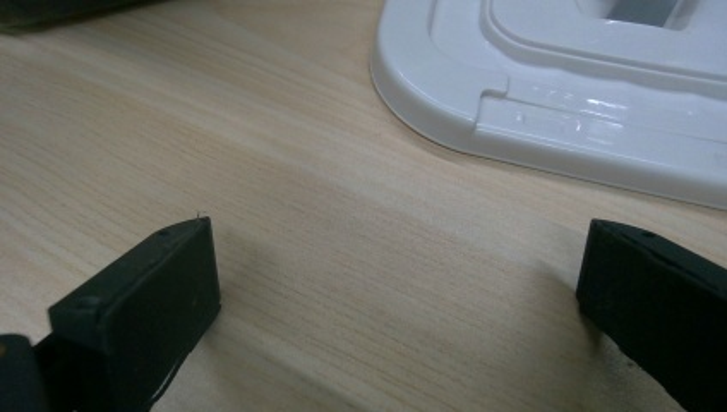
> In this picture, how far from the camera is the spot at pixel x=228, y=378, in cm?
Looks like 9.0 centimetres.
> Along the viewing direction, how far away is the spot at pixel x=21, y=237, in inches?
The spot at pixel x=21, y=237 sits about 4.2 inches away.
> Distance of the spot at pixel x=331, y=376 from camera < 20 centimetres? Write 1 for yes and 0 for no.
1
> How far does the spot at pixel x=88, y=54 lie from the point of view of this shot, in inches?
Roughly 5.6 inches from the viewpoint.
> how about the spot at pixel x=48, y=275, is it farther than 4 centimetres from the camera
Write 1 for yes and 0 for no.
1
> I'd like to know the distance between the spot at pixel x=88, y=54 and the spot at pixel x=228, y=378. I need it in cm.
About 13.4 centimetres apart.
